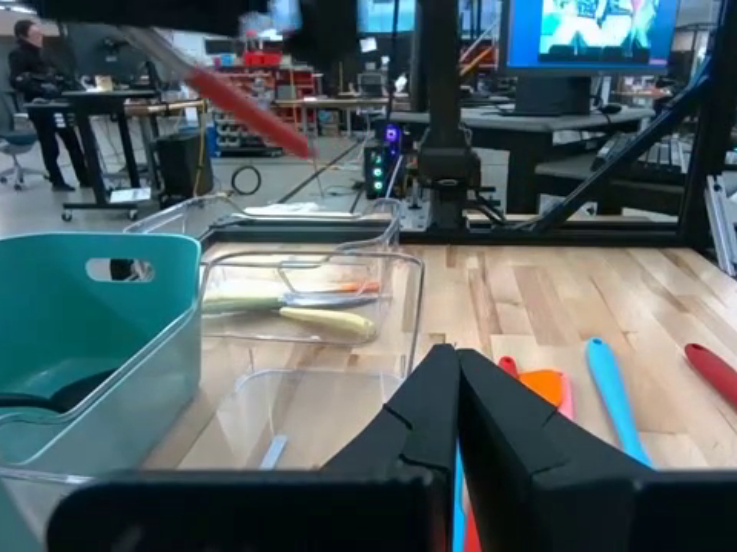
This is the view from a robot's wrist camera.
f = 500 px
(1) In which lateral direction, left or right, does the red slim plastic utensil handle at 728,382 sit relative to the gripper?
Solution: right
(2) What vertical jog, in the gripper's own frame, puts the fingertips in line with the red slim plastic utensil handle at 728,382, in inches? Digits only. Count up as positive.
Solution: -6.1
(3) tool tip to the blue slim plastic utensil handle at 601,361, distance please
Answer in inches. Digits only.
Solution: 14.2
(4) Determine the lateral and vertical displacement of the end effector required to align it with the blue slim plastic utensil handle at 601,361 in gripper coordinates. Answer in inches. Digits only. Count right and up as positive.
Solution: 6.1, -6.2
